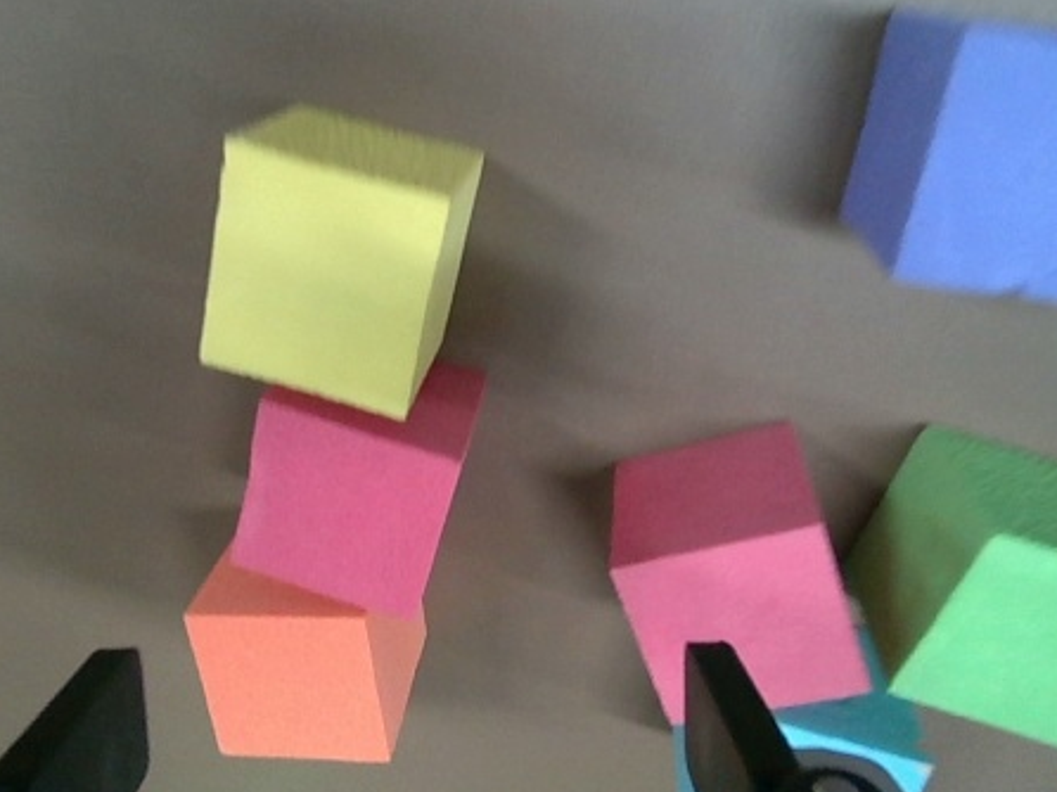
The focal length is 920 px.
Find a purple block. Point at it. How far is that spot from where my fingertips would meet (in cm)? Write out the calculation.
Where the fingertips would meet: at (416, 655), depth ≈ 16.4 cm
Purple block: at (1036, 164), depth ≈ 20.2 cm
Forward = object depth - fingertip depth = 20.2 - 16.4 = 3.8 cm
Right of the fingertips ≈ 13.5 cm
Down from the fingertips ≈ -9.5 cm
Straight-line distance = sqrt(forward^2 + right^2 + down^2) = sqrt(3.8^2 + 13.5^2 + (-9.5)^2) = 16.9 cm
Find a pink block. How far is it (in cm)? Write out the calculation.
Pixel: (721, 556)
Edge pixels: (626, 608), (831, 553)
Apparent size = sqrt((831 - 626)^2 + (608 - 553)^2) = 212 px
Real size ≈ 5.8 cm
Depth = focal length * real size / apparent size = 920 * 5.8 / 212 = 25.2 cm
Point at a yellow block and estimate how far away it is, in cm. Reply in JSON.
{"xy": [342, 212], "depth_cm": 22.7}
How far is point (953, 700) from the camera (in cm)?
25.5
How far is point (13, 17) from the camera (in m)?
0.283
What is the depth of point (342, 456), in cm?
25.6
